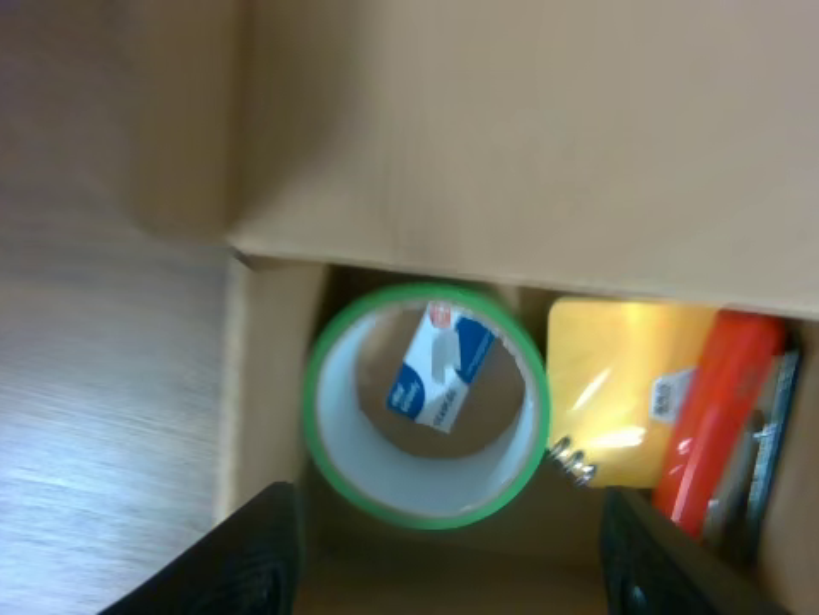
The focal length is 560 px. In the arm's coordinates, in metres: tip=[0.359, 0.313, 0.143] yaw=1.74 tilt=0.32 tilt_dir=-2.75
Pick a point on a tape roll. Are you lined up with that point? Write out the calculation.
Tape roll: pixel (425, 494)
Going straight down, the gripper lands at: (478, 353)
Error right in the image ≈ -0.019 m
Error up in the image ≈ -0.051 m
Image right, in the arm's axes = (cos(yaw), sin(yaw)) = (cos(1.74), sin(1.74)) = (-0.168, 0.986)
Image up, in the arm's axes = (-sin(yaw), cos(yaw)) = (-0.986, -0.168)
Move = error right × image right + error up × image up = -0.019 × (-0.168, 0.986) + (-0.051) × (-0.986, -0.168) = (0.053, -0.010) m
New position = tip + move = (0.359, 0.313) + (0.053, -0.010) = (0.412, 0.303) m
Length of the move = √(0.053² + (-0.010)²) = 0.054 m
Lined up (within 0.02 m)? 0.054 ≥ 0.02, so no
